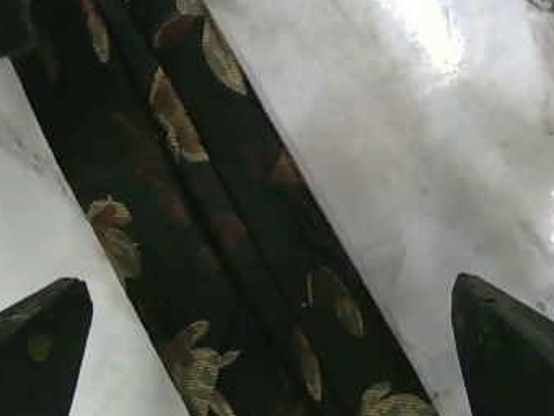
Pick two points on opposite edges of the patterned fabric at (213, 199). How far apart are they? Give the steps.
Physical span ≈ 5.7 cm
Edges: (110, 258), (291, 156)
Span in the image = √((291 − 110)² + (258 − 156)²) = 208 px
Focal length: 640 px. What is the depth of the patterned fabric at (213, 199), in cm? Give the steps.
Distance = focal length × physical span / span in the image = 640 × 5.7 / 208 = 17.5 cm
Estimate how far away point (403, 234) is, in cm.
16.6
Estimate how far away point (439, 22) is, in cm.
15.7
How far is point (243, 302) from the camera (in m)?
0.17
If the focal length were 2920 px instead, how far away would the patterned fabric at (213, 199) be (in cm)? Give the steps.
Distance = focal length × physical span / span in the image = 2920 × 5.7 / 208 = 80.0 cm
